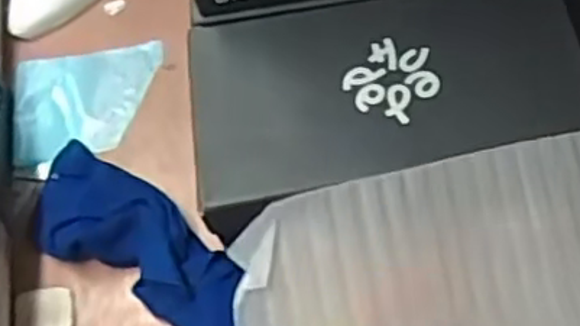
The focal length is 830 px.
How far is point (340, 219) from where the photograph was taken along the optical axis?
0.469 metres

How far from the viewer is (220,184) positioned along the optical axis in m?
0.587

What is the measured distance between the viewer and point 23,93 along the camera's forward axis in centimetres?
75.0

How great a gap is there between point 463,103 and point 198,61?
0.203m

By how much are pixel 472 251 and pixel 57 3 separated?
49.1cm

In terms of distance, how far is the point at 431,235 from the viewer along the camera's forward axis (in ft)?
1.570

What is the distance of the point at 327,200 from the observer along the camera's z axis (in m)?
0.467

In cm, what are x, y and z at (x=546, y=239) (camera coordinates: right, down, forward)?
(15.4, 4.7, 48.8)

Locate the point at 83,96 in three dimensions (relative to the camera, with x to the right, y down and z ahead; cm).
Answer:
(-17.5, -5.9, 74.7)

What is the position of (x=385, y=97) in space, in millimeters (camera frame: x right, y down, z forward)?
(70, -48, 607)

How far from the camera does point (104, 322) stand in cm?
66.2

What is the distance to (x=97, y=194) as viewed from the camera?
680 mm

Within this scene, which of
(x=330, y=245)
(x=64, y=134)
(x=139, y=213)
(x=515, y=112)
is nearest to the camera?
(x=330, y=245)

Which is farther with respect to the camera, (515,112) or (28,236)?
(28,236)

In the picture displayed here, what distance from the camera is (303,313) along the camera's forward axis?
0.466 meters

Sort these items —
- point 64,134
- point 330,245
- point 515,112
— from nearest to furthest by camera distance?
1. point 330,245
2. point 515,112
3. point 64,134

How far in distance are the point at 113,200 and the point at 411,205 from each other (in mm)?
284

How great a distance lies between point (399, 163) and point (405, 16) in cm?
12.4

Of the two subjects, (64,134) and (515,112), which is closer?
(515,112)

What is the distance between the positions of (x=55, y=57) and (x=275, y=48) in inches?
9.00

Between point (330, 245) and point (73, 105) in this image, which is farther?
point (73, 105)

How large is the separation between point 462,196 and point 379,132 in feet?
0.413

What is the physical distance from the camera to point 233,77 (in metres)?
0.631
